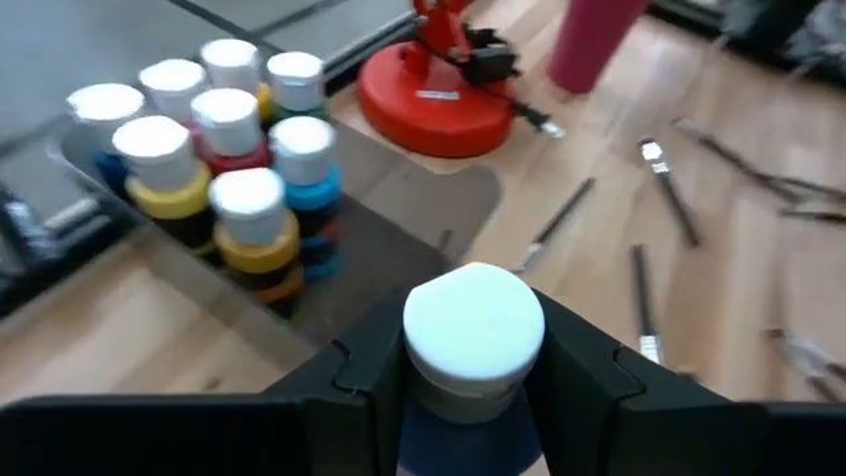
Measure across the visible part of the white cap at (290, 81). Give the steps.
Actual size ≈ 2.7 cm
Edges: (270, 83), (321, 80)
Size in the image = √((321 - 270)² + (83 - 80)²) = 51 px
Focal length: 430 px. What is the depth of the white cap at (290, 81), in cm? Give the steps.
Depth = focal length · actual size / size in the image = 430 · 2.7 / 51 = 22.8 cm
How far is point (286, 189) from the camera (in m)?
0.208
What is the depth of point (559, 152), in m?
0.392
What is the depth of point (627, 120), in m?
0.444
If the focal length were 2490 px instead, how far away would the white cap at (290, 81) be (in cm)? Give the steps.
Depth = focal length · actual size / size in the image = 2490 · 2.7 / 51 = 131.8 cm
